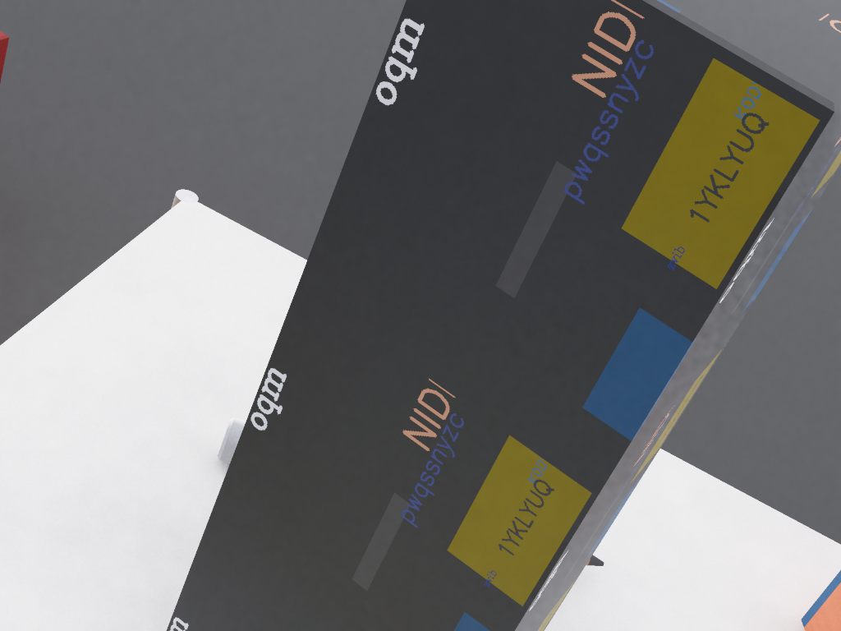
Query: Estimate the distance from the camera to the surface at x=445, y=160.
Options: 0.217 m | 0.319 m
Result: 0.217 m
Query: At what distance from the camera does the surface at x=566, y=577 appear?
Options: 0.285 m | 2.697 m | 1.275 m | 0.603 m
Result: 0.285 m
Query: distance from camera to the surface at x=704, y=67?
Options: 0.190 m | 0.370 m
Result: 0.190 m
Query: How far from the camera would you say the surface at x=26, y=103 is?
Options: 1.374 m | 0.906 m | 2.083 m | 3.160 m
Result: 3.160 m
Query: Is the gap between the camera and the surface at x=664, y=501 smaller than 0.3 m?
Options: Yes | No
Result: No
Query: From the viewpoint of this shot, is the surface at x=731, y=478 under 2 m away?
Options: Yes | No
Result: No
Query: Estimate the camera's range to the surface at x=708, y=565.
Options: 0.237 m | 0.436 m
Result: 0.436 m
